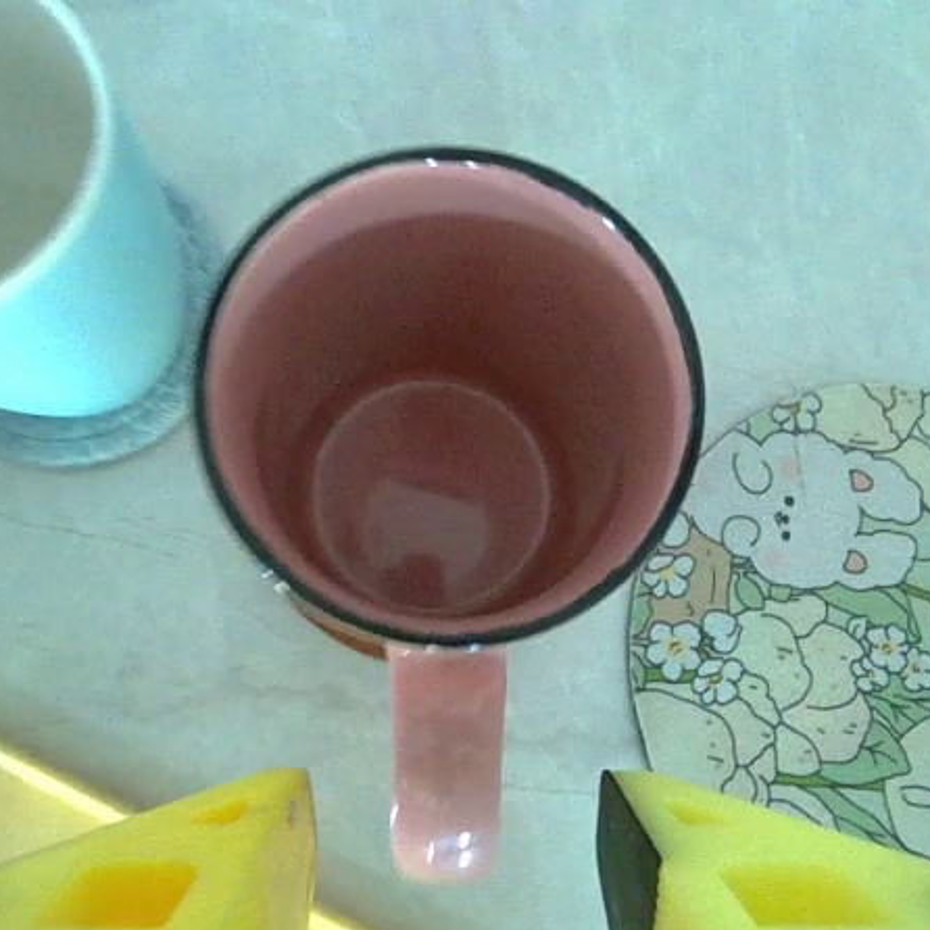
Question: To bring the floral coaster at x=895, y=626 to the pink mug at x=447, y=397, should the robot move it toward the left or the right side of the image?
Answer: left

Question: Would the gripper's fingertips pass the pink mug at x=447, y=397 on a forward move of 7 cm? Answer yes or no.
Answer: No

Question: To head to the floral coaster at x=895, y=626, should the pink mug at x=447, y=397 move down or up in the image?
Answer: down

